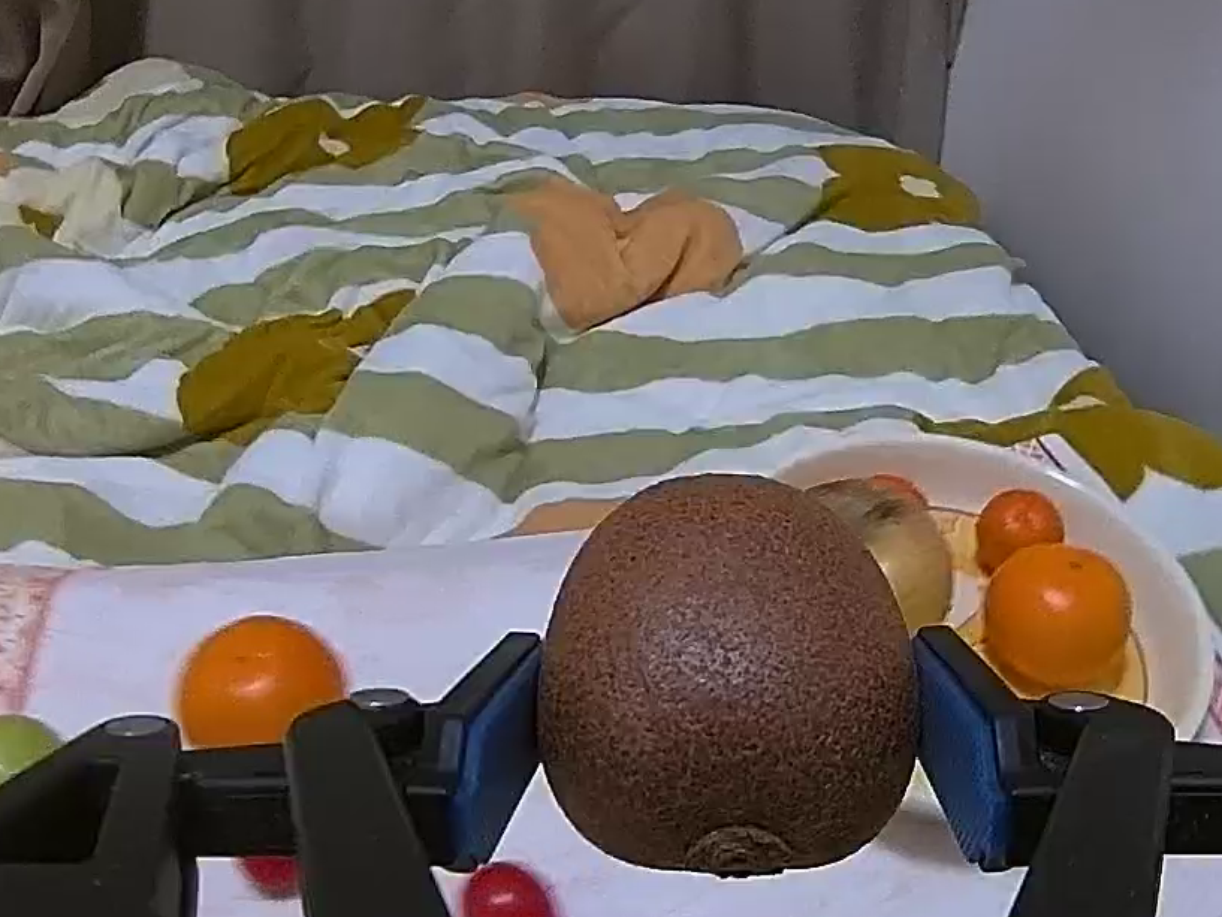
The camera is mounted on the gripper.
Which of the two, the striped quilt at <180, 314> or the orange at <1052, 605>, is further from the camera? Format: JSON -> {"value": "striped quilt"}
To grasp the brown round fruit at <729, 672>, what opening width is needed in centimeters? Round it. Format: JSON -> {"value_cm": 5}
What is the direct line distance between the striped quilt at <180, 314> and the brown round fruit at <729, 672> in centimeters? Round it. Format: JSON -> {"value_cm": 87}
